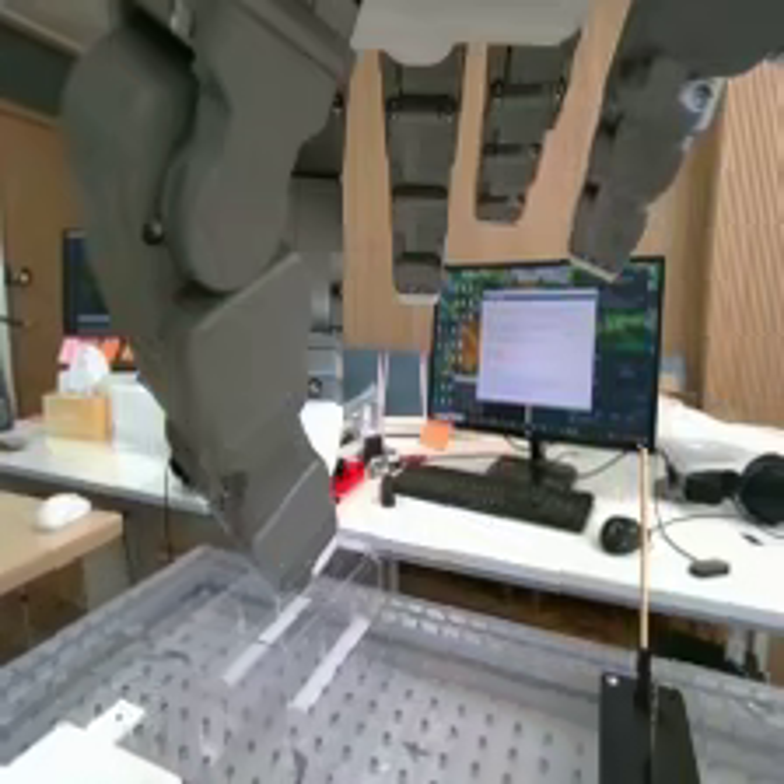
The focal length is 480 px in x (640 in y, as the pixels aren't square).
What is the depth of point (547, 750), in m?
0.382
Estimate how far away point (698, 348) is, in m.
2.457
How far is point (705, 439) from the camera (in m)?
1.040
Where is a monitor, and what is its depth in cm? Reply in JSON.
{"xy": [547, 348], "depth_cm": 113.1}
